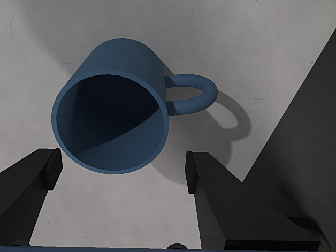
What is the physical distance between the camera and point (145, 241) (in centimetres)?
35.6

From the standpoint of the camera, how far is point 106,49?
217 mm

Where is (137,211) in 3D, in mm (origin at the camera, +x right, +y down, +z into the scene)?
(-34, 95, 335)

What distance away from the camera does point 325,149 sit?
12.06 inches

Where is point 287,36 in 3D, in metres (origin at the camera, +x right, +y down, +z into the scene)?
(0.098, -0.074, 0.255)

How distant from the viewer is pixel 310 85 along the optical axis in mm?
275

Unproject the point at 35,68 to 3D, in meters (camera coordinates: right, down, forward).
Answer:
(-0.116, -0.050, 0.257)

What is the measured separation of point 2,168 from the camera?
302 mm

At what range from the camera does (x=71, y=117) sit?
21.1 cm

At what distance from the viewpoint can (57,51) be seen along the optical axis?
0.826ft

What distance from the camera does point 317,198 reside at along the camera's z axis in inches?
13.17

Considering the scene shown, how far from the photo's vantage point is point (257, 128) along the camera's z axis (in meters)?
0.29

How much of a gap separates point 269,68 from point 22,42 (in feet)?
0.69
